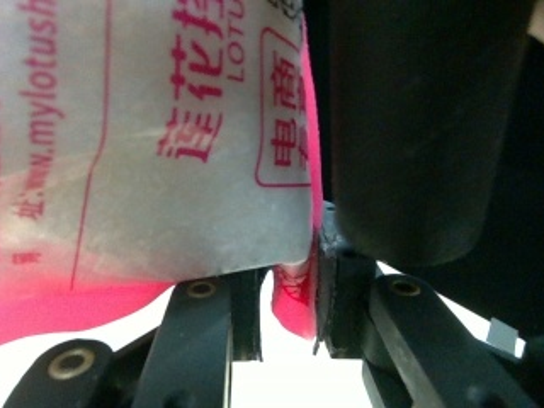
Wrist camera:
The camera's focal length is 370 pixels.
The point at (175, 279) is how far from the camera?

It's roughly 7.1 cm from the lens.

Estimate the distance that separates the point at (102, 230) and the point at (147, 218).

My estimate is 0.7 cm.

What's the depth to the point at (102, 230)?

6.0 cm.

Roughly how far is the point at (374, 361) from the point at (352, 330) in the actual scene?

Just about 0.8 cm.

I want to know how far the point at (147, 218) is from the camera.

Depth: 6.1 cm.

